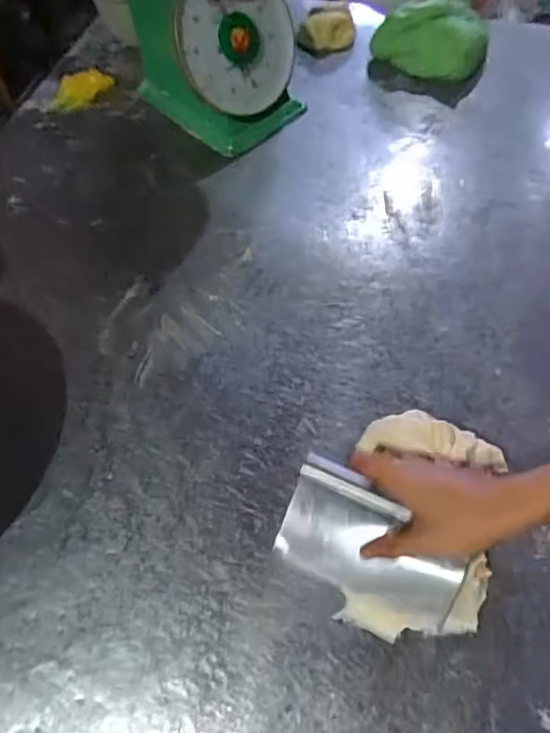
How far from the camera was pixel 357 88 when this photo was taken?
2.992 feet

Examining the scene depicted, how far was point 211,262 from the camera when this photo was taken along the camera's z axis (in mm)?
727

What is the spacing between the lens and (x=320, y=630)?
19.89 inches

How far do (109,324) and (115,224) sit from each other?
0.497 feet

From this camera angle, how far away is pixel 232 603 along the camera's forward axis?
1.696 feet

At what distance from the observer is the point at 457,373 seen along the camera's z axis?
0.642m

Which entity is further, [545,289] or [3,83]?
[3,83]

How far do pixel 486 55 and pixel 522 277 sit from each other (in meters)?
0.436

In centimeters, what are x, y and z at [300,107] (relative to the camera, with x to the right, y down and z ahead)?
(3.9, -40.0, 86.6)

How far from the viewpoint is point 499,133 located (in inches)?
33.61

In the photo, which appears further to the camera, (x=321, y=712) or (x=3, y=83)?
(x=3, y=83)

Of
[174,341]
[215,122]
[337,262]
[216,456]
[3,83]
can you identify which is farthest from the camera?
[3,83]

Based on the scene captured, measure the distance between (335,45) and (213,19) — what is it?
305 millimetres

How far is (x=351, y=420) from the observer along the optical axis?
61.4 centimetres

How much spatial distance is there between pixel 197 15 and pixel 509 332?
56.1 cm

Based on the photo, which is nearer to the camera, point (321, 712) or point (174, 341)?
point (321, 712)

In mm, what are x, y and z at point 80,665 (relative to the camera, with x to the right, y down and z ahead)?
(-171, 263, 492)

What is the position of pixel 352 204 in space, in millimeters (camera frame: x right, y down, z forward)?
(107, -224, 775)

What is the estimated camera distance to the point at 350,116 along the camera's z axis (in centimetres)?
87.7

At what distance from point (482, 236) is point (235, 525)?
0.497 meters

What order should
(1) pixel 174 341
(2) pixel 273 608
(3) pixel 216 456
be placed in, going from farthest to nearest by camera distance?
(1) pixel 174 341 → (3) pixel 216 456 → (2) pixel 273 608

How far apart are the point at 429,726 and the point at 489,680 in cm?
6.5

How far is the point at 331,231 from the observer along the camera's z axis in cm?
75.4
